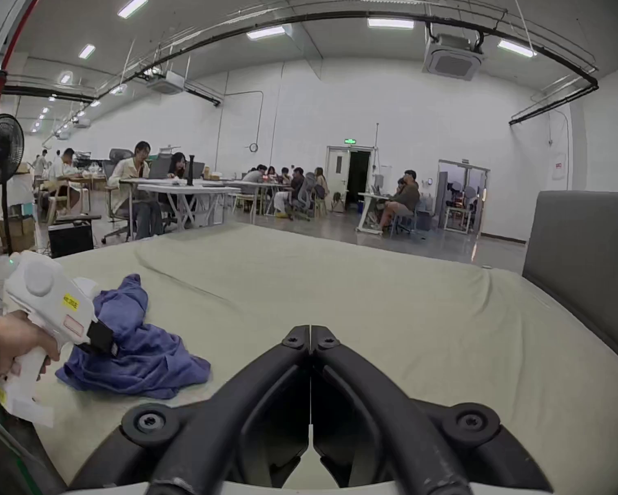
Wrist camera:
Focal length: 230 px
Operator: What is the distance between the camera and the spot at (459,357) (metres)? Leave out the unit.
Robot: 0.416
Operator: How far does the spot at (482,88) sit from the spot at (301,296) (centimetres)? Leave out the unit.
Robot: 845.7
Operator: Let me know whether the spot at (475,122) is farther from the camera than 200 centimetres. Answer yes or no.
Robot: yes
